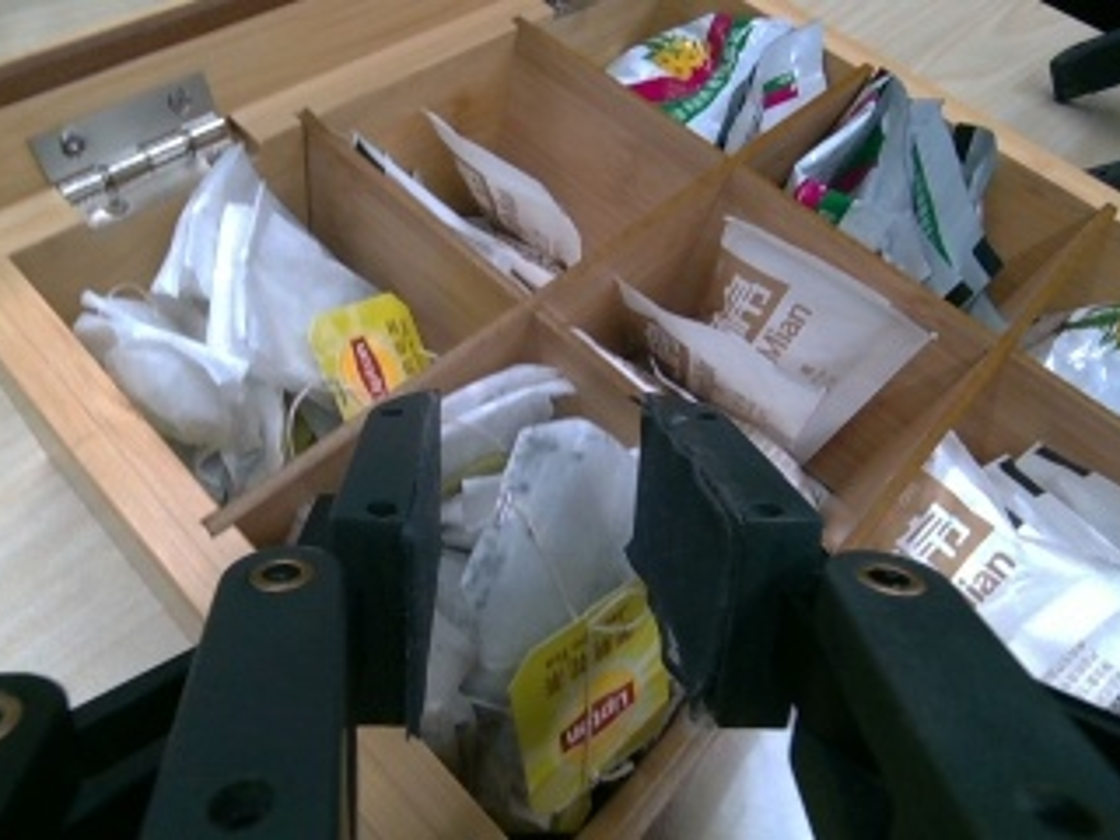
need width of the metal hinge at pixel (127, 152)

19 mm

What's your best estimate of how long the metal hinge at pixel (127, 152) is?

36 mm

